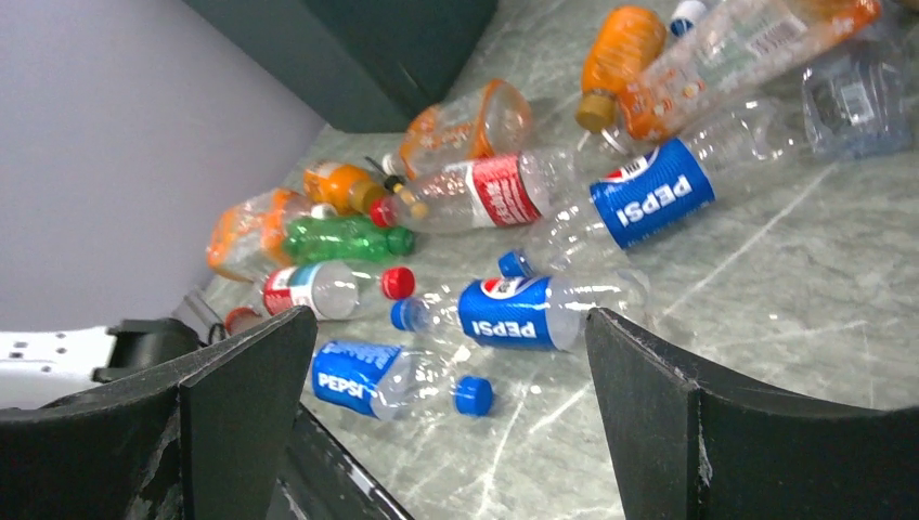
Q1. Using a heat-style depth colormap where near is light and far is dark, would the orange-labelled bottle seen at (339, 184) or the blue cap seen at (474, 398) be the lighter patch? Answer the orange-labelled bottle seen at (339, 184) or the blue cap seen at (474, 398).
A1. the blue cap

Q2. A robot must reject the incorrect claim about distance to the camera. Which does it reject: the blue cap seen at (474, 398) is nearer or the orange-labelled bottle seen at (339, 184) is nearer?
A2. the orange-labelled bottle is nearer

Q3. If rows were numbered upward starting from the bottom edge, which of the green bottle seen at (339, 237) or the blue cap seen at (474, 398) would be in a lower-numbered row?
A3. the blue cap

